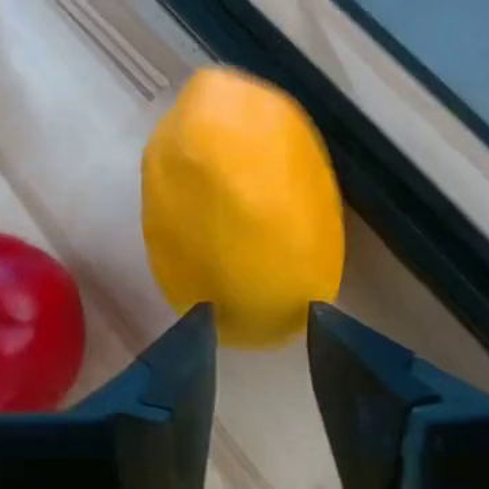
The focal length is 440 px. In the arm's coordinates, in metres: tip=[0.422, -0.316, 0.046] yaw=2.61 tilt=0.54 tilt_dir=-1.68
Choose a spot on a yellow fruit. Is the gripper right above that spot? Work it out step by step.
Yellow fruit: pixel (242, 222)
Spot straight below the gripper: (271, 319)
Gap right in the picture ~ -0.004 m
Gap up in the picture ~ 0.023 m
Picture right, in the arm's axes = (cos(yaw), sin(yaw)) = (cos(2.61), sin(2.61)) = (-0.862, 0.507)
Picture up, in the arm's axes = (-sin(yaw), cos(yaw)) = (-0.507, -0.862)
Move = gap right * picture right + gap up * picture up = -0.004 * (-0.862, 0.507) + 0.023 * (-0.507, -0.862) = (-0.008, -0.022) m
Goal = tip + move = (0.422, -0.316) + (-0.008, -0.022) = (0.414, -0.338) m
Length of the move = sqrt((-0.008)**2 + (-0.022)**2) = 0.023 m
Lined up (within 0.02 m)? 0.023 >= 0.02, so no
